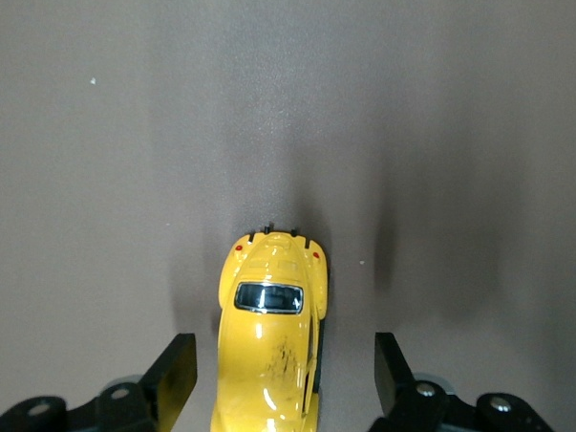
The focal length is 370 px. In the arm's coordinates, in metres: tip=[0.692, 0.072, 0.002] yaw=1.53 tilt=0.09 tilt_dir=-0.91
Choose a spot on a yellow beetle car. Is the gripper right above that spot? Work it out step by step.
Yellow beetle car: at (273, 332)
Spot straight below the gripper: (285, 346)
Gap right in the image ≈ 0.000 m
Gap up in the image ≈ 0.021 m
Image right, in the arm's axes = (cos(yaw), sin(yaw)) = (cos(1.53), sin(1.53)) = (0.041, 0.999)
Image up, in the arm's axes = (-sin(yaw), cos(yaw)) = (-0.999, 0.041)
Move = gap right · image right + gap up · image up = 0.000 · (0.041, 0.999) + 0.021 · (-0.999, 0.041) = (-0.021, 0.001) m
Target = tip + move = (0.692, 0.072) + (-0.021, 0.001) = (0.671, 0.073) m
Distance to move = √((-0.021)² + 0.001²) = 0.021 m
Lined up (within 0.02 m)? 0.021 ≥ 0.02, so no
